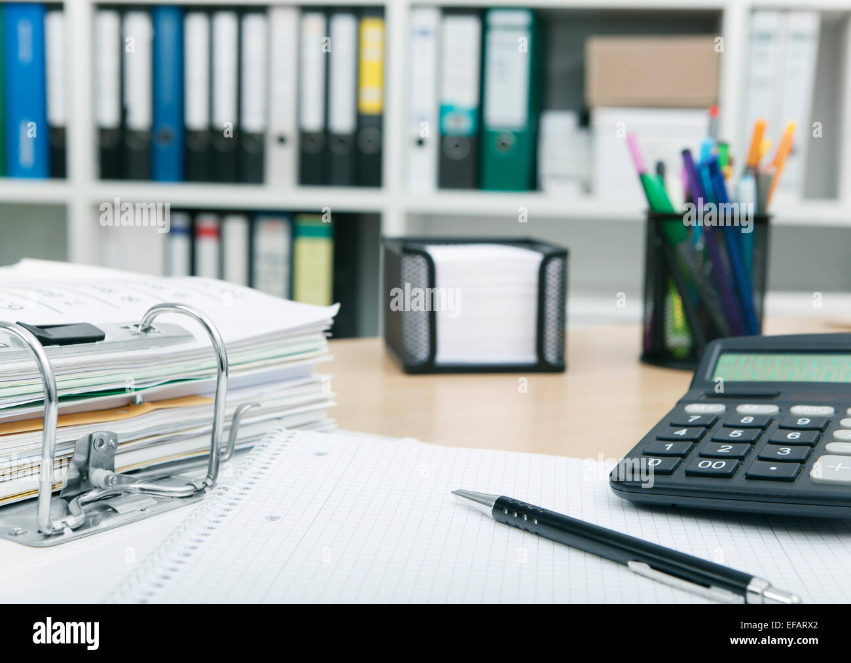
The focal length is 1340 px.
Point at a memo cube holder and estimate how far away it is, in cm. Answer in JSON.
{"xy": [423, 324], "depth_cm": 85.2}
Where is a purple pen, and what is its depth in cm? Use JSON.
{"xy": [715, 254], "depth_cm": 82.8}
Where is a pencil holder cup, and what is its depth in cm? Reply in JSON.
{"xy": [702, 282], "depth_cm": 84.3}
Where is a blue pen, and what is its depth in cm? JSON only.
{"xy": [734, 250], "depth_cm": 82.7}
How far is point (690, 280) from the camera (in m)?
0.846
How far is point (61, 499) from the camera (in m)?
0.583
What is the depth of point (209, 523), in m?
0.538
